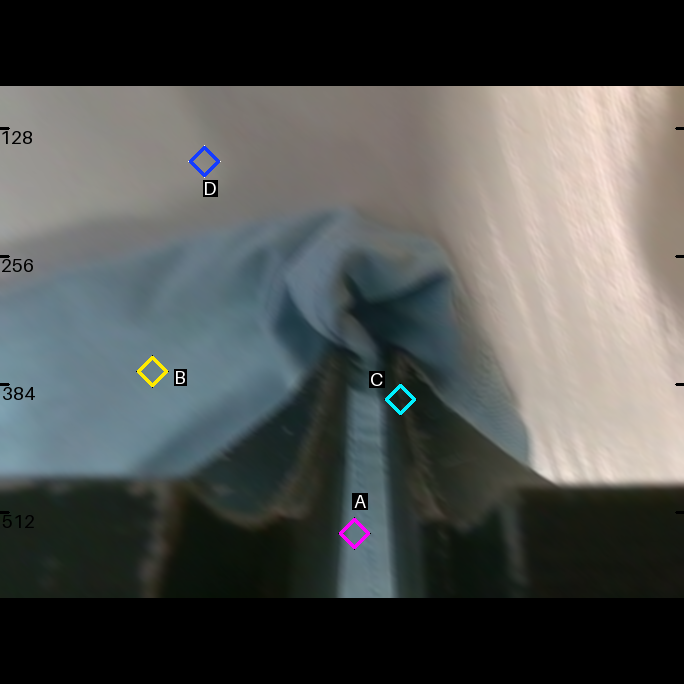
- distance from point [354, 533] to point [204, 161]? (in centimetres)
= 9.6
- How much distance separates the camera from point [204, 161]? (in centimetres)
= 15.0
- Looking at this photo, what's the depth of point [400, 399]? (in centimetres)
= 10.8
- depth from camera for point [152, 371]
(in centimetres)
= 16.7
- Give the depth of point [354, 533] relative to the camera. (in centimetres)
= 17.2
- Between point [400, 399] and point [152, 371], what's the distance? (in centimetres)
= 8.0
